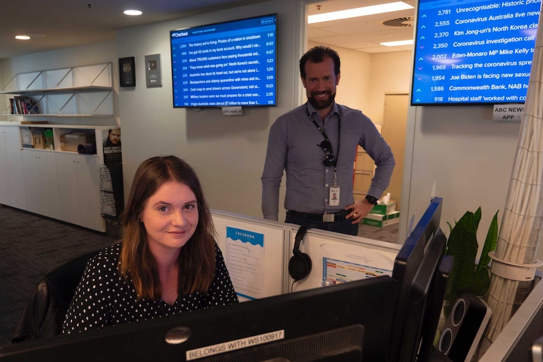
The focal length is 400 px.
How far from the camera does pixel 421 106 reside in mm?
2723

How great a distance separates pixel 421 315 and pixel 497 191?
6.99 feet

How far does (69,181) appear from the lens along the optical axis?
5.34 meters

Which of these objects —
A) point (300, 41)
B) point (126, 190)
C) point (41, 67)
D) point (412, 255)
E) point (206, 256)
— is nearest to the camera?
point (412, 255)

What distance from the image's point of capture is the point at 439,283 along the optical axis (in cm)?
78

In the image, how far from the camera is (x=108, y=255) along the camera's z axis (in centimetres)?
120

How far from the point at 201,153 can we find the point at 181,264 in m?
2.94

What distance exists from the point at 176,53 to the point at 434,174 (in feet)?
8.73

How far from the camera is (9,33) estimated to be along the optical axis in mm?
4875

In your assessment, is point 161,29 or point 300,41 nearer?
point 300,41

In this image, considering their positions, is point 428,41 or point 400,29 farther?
point 400,29

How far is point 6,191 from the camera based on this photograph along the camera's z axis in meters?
6.50

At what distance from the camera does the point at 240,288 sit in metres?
1.51

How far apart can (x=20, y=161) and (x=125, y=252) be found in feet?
19.6

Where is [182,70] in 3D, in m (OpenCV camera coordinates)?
(-0.86, -1.08, 3.87)

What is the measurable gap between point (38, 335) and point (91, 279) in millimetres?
316

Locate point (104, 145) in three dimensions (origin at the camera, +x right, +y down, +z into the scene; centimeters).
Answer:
(-207, -45, 492)

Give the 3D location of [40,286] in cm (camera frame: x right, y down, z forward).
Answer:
(-73, 33, 125)

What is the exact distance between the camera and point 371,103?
655 centimetres

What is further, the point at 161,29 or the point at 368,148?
the point at 161,29

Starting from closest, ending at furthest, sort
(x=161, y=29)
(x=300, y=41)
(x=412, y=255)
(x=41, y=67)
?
(x=412, y=255) < (x=300, y=41) < (x=161, y=29) < (x=41, y=67)

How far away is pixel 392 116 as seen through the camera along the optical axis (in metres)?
5.93

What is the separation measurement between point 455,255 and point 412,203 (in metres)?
1.72
